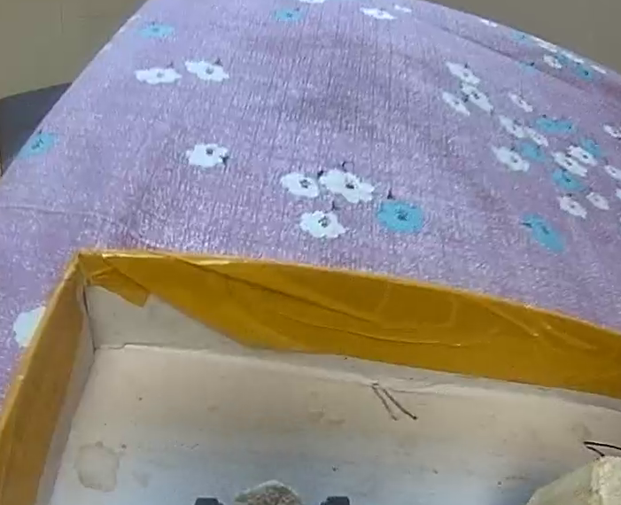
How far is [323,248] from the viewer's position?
23.1 centimetres

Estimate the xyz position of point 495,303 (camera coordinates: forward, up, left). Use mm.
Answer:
(172, -15, -61)

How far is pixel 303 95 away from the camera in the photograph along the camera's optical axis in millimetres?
320

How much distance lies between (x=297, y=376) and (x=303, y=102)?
0.618 ft

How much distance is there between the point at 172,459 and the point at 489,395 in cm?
11.7

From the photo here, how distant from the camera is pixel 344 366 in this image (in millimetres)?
185

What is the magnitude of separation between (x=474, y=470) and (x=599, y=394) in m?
0.07

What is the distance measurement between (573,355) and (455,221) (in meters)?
0.10

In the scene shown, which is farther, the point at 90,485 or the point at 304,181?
the point at 304,181

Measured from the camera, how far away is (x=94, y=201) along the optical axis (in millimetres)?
220

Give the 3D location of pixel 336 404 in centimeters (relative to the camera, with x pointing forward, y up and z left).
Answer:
(17.7, -5.0, -0.9)

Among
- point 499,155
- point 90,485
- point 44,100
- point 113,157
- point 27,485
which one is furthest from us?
point 44,100

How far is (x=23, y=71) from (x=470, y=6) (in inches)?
41.64

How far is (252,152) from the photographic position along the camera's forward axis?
0.27 m

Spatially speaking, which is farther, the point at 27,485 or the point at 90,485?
the point at 90,485

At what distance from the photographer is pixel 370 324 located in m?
0.17

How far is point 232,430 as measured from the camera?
16.3 cm

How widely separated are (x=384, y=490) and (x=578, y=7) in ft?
4.13

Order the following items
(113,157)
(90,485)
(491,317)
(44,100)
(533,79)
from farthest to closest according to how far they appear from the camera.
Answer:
1. (44,100)
2. (533,79)
3. (113,157)
4. (491,317)
5. (90,485)

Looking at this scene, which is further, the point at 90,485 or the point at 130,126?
the point at 130,126

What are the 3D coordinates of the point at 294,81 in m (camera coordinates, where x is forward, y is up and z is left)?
(0.328, 0.107, 0.008)

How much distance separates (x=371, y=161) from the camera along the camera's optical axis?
28.7cm

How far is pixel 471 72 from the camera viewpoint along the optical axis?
39.2 centimetres
